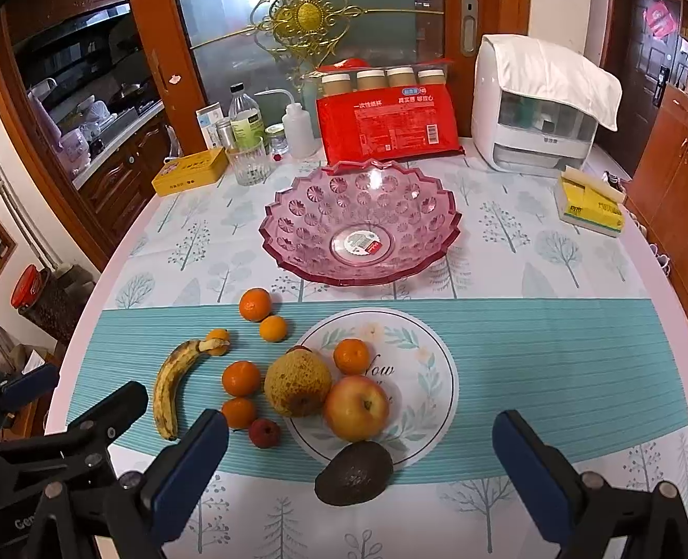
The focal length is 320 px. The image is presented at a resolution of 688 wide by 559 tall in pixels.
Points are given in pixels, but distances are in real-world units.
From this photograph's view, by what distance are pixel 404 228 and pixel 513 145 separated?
30.2 centimetres

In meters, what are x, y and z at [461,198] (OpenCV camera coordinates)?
(0.211, -0.153, 0.537)

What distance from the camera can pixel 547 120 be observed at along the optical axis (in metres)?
0.473

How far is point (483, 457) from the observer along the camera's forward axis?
269mm

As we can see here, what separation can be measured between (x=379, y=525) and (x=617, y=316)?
17.32 inches

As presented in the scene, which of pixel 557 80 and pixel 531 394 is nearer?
pixel 531 394

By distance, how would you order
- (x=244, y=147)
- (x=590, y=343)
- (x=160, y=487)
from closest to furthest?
(x=160, y=487) < (x=590, y=343) < (x=244, y=147)

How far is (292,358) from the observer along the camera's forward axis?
11.81 inches

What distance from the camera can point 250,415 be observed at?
30.5cm

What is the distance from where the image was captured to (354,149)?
58.2 cm

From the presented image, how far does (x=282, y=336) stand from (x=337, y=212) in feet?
0.771

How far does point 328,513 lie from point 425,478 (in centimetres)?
10.5

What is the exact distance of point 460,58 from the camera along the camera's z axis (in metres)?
0.565

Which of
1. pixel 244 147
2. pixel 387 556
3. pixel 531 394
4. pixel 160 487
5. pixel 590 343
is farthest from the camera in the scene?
pixel 244 147

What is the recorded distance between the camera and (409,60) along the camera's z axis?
624mm

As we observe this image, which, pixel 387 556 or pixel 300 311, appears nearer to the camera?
pixel 387 556

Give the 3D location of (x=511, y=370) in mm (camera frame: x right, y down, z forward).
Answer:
(198, 104, 326)

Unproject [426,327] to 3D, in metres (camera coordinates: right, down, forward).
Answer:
(0.101, 0.058, 0.378)

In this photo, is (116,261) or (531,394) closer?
(531,394)

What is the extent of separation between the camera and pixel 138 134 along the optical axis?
1.378m

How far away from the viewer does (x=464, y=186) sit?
560mm

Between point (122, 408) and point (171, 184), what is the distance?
0.712 metres

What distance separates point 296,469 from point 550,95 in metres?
0.684
